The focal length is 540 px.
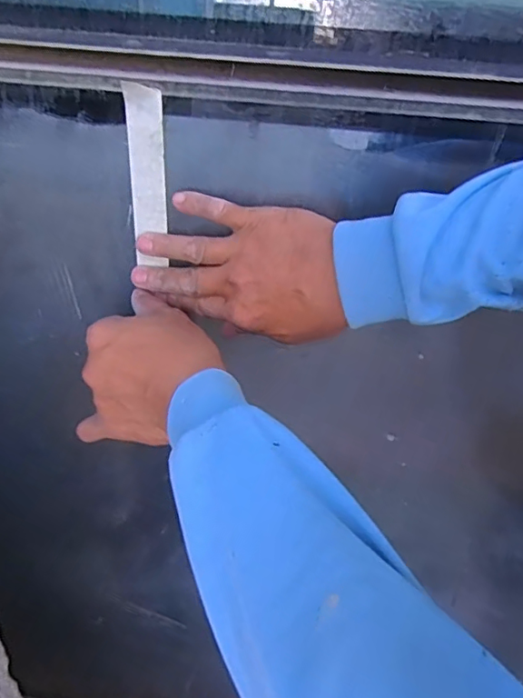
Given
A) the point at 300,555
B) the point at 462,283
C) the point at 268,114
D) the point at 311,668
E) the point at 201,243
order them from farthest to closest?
the point at 201,243
the point at 268,114
the point at 462,283
the point at 300,555
the point at 311,668

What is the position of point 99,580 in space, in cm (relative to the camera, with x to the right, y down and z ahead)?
(-20.1, 28.7, 67.3)

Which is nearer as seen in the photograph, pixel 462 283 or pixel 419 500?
pixel 462 283

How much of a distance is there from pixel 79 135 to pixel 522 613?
66.3 centimetres

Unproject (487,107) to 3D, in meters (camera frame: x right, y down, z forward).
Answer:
(0.140, -0.149, 0.336)

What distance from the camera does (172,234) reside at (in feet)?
1.293

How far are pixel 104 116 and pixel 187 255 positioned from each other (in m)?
0.104

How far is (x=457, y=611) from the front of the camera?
61.7 centimetres

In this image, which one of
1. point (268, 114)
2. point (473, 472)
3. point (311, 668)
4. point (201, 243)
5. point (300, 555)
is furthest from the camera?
point (473, 472)

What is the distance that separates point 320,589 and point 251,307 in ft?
0.664

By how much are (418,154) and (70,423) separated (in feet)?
1.264

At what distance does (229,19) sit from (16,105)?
0.493 ft

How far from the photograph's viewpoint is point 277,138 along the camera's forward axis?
0.359m

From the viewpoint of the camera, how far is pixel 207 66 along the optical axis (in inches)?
13.23

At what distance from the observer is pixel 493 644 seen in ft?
2.146

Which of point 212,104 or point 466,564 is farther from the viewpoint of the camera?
point 466,564

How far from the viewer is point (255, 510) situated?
9.10 inches

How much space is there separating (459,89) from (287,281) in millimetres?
157

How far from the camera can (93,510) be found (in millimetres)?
593

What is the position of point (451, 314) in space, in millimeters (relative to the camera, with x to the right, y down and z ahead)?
(115, -21, 329)

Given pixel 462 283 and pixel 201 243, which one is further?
pixel 201 243

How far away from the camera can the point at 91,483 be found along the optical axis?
57.2cm

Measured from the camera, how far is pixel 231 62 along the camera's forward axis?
332 millimetres
